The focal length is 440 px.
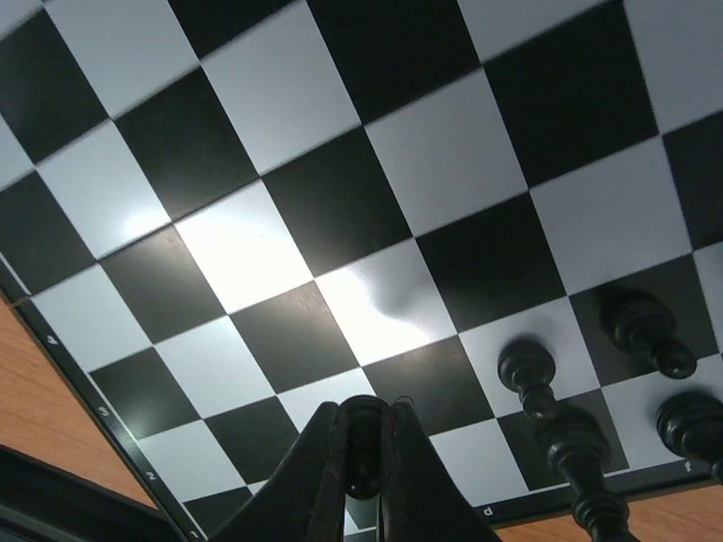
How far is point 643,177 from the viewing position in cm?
10.7

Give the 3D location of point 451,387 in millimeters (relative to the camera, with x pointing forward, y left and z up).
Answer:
(135, -27, -36)

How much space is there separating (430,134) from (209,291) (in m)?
0.081

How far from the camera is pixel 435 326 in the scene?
0.423ft

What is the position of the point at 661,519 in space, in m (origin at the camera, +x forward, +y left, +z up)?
(0.162, -0.111, -0.092)

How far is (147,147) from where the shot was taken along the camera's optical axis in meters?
0.124

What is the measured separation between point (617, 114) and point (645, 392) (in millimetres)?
79

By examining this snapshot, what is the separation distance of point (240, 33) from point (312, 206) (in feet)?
0.153

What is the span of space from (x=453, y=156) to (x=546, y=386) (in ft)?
0.207

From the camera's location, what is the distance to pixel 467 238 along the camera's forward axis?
0.389ft

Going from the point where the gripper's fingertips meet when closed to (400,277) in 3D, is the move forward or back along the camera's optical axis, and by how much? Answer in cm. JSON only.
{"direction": "forward", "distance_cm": 3.0}

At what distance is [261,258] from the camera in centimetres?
13.0

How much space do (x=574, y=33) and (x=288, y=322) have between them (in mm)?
106

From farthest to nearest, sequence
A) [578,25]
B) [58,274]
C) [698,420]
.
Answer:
[58,274], [698,420], [578,25]

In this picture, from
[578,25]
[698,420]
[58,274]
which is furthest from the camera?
[58,274]

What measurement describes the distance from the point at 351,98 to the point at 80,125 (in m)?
0.079

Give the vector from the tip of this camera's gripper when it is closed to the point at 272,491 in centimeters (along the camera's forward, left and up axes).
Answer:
(-3.7, 1.3, 0.4)

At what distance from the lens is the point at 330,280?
129 mm

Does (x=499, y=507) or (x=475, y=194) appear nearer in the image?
(x=475, y=194)

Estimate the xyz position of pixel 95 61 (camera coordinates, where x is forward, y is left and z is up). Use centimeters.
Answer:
(11.8, 7.2, 5.6)

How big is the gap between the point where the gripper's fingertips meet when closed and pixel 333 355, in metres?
0.044

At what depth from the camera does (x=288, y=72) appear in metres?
0.111

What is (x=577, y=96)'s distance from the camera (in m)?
0.103

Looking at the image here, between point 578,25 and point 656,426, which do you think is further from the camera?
point 656,426

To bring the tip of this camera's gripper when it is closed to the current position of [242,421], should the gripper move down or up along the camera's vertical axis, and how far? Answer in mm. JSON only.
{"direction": "down", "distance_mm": 19}

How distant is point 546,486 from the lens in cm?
14.3

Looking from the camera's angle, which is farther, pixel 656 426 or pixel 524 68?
pixel 656 426
